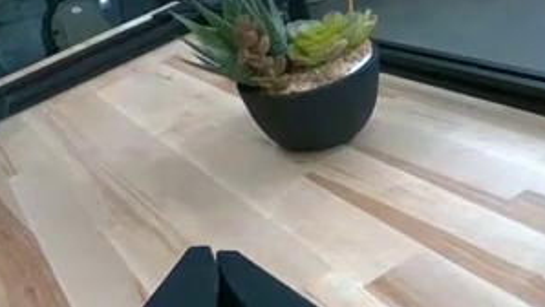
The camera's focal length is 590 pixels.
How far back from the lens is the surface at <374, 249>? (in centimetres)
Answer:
About 33.8 cm
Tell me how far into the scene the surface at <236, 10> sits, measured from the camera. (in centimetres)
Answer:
About 42.5 cm
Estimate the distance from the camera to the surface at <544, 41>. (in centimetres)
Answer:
About 245.3 cm
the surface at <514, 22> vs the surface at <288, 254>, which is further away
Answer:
The surface at <514, 22>
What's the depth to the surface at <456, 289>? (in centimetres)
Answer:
About 30.0 cm
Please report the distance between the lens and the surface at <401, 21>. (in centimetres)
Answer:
About 301.7 cm
